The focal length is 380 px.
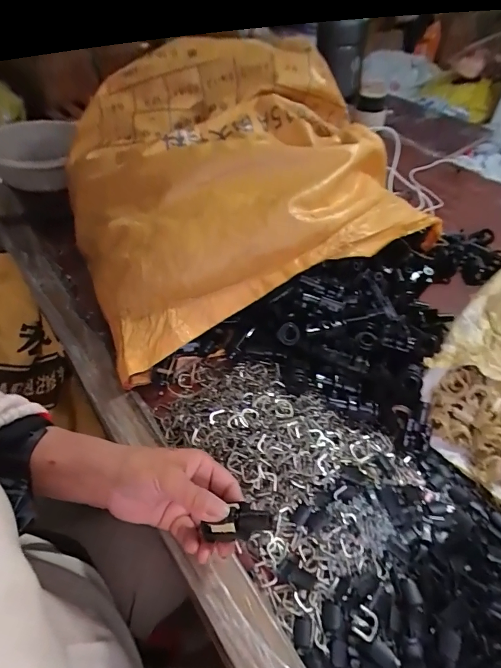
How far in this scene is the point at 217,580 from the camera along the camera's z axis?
1.032ft

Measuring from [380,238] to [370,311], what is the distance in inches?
4.09

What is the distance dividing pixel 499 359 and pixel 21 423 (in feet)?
1.545

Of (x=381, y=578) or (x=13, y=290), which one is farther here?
(x=13, y=290)

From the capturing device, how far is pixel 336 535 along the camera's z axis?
34.4 centimetres

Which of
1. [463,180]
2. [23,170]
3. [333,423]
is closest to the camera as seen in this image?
[333,423]

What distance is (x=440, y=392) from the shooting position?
41.8 cm

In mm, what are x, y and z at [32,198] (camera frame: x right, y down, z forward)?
(-427, -265, 750)

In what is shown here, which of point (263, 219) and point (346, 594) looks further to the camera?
point (263, 219)

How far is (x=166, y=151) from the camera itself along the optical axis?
20.96 inches

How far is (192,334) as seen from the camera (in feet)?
1.504

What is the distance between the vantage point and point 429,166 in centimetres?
88.6

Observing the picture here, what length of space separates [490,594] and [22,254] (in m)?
0.714

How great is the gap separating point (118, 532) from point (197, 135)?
0.538m

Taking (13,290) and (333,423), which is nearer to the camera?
(333,423)

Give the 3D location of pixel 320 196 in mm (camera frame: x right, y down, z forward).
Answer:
(87, -171, 479)

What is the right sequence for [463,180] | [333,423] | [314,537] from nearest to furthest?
[314,537]
[333,423]
[463,180]

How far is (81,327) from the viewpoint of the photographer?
1.660 ft

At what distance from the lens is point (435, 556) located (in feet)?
1.070

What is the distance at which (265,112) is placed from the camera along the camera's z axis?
0.581 metres

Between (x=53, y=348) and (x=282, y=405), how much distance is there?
812 mm

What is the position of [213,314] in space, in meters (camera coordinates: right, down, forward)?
(-0.045, -0.024, 0.469)

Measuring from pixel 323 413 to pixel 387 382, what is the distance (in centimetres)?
7.6
